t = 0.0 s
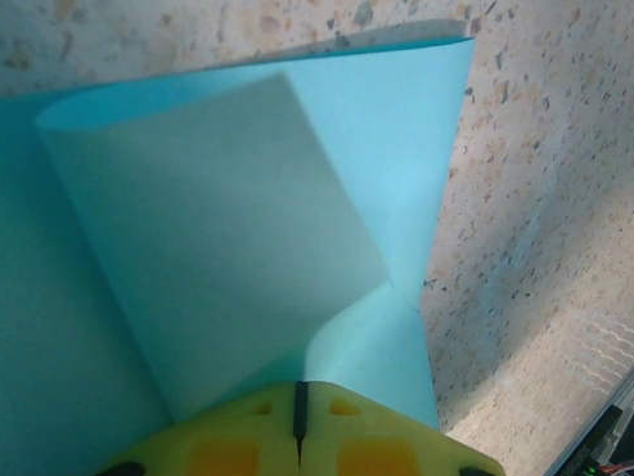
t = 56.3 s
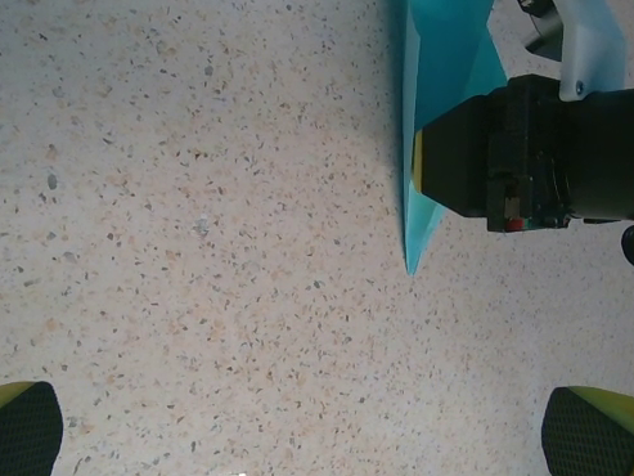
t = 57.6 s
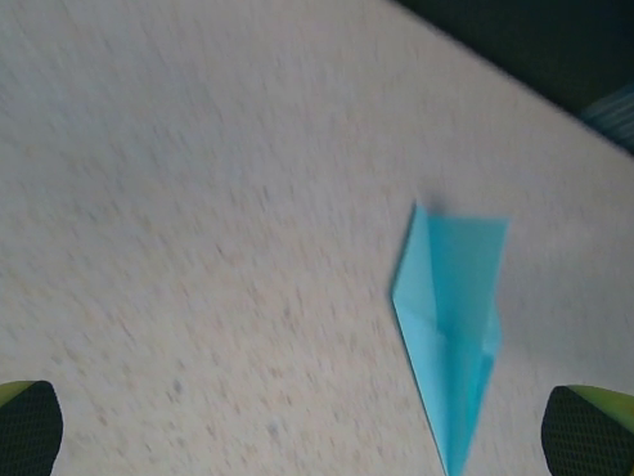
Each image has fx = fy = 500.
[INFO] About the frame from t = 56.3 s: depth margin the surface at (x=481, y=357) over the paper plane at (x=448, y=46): 6.0 cm
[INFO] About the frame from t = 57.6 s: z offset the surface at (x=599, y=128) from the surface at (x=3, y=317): 46.0 cm
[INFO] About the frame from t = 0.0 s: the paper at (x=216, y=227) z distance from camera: 6.6 cm
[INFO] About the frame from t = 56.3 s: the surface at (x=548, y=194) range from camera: 22.5 cm
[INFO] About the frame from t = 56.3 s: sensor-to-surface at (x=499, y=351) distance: 38.1 cm
